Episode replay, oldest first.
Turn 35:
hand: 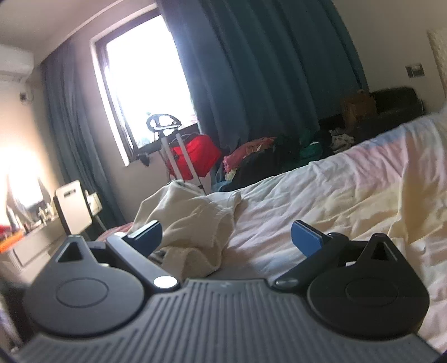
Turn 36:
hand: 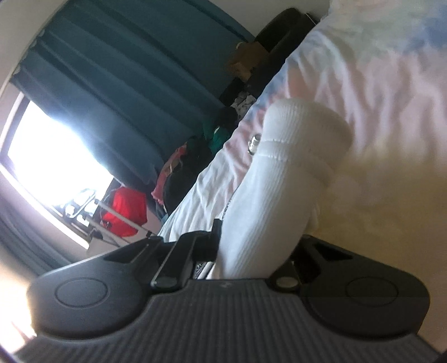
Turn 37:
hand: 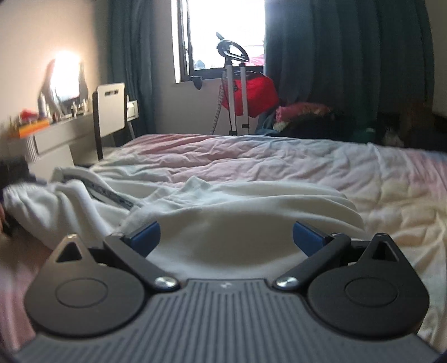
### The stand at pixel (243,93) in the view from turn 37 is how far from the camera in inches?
48.9 inches.

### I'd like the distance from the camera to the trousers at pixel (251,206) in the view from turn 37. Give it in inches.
8.2 inches.

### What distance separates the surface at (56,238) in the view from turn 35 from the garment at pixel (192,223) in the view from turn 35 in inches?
52.3 inches.

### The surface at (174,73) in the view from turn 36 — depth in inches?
55.0 inches.

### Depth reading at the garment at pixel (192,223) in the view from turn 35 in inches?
13.6 inches.

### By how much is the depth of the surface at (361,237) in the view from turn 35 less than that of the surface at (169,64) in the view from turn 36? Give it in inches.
42.6 inches.

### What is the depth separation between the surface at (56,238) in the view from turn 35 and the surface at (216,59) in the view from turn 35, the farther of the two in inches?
18.9 inches.

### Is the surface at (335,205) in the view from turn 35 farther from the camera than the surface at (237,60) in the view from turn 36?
No.

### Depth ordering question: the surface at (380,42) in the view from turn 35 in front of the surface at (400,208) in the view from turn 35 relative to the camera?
No.

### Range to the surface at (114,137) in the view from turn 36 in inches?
52.8 inches.

